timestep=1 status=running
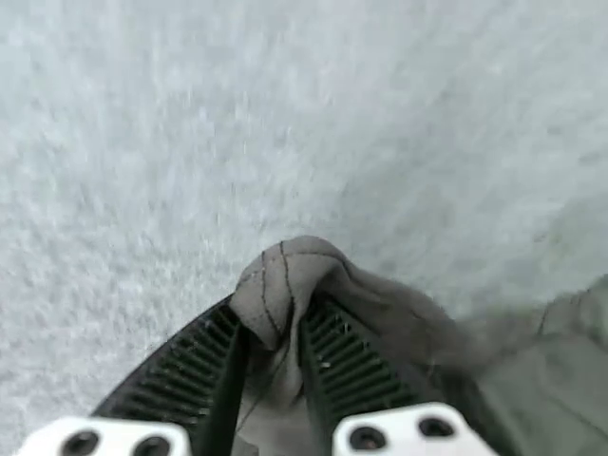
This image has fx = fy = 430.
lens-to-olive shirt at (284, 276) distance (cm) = 12
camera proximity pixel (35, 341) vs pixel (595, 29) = pixel (35, 341)
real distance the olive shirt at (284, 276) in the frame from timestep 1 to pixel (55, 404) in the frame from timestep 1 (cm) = 20
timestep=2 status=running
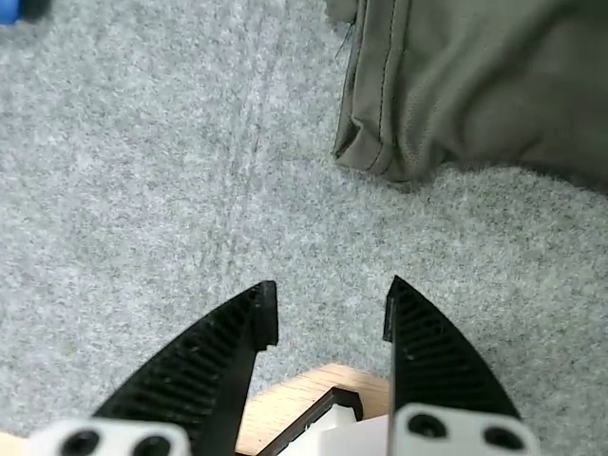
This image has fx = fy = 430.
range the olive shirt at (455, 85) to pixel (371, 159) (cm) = 4
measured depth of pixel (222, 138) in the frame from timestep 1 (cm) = 27
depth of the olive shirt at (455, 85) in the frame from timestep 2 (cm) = 16
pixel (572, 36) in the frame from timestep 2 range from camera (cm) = 15
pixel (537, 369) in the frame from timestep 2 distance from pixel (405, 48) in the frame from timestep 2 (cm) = 15
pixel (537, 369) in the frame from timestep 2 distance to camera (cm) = 20
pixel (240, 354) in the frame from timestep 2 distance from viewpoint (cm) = 10
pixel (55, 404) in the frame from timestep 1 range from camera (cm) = 24
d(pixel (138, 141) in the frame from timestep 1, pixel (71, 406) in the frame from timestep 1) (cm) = 16
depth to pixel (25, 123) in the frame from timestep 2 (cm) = 20
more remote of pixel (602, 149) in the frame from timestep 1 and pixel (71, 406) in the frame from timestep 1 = pixel (602, 149) in the frame from timestep 1
